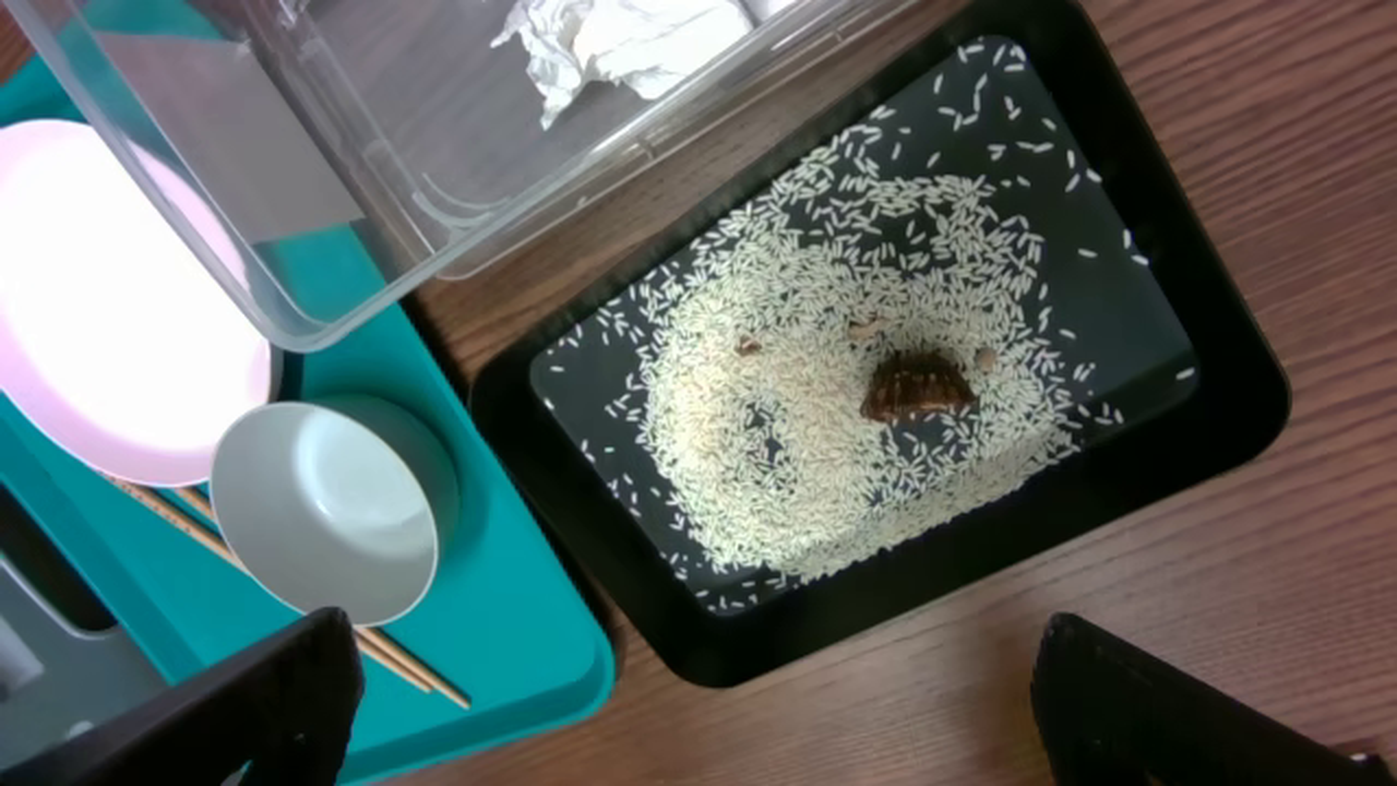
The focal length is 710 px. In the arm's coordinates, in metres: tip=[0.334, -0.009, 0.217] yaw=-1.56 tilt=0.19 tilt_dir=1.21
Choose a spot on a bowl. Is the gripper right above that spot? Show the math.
Bowl: pixel (332, 487)
Going straight down, the gripper lands at: (789, 292)
Gap right in the picture: about -0.238 m
Gap up in the picture: about -0.118 m
Picture right, in the arm's axes = (cos(yaw), sin(yaw)) = (cos(-1.56), sin(-1.56)) = (0.011, -1.000)
Picture up, in the arm's axes = (-sin(yaw), cos(yaw)) = (1.000, 0.011)
Move = gap right * picture right + gap up * picture up = -0.238 * (0.011, -1.000) + (-0.118) * (1.000, 0.011) = (-0.121, 0.237) m
Target = tip + move = (0.334, -0.009) + (-0.121, 0.237) = (0.213, 0.228) m
Distance to move = sqrt((-0.121)^2 + 0.237^2) = 0.266 m
Lined up (within 0.02 m)? 0.266 >= 0.02, so no
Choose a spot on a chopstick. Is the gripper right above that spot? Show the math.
Chopstick: pixel (396, 658)
Going straight down, the gripper lands at: (789, 292)
Gap right in the picture: about -0.215 m
Gap up in the picture: about -0.226 m
Picture right, in the arm's axes = (cos(yaw), sin(yaw)) = (cos(-1.56), sin(-1.56)) = (0.011, -1.000)
Picture up, in the arm's axes = (-sin(yaw), cos(yaw)) = (1.000, 0.011)
Move = gap right * picture right + gap up * picture up = -0.215 * (0.011, -1.000) + (-0.226) * (1.000, 0.011) = (-0.228, 0.213) m
Target = tip + move = (0.334, -0.009) + (-0.228, 0.213) = (0.106, 0.204) m
Distance to move = sqrt((-0.228)^2 + 0.213^2) = 0.312 m
Lined up (within 0.02 m)? 0.312 >= 0.02, so no
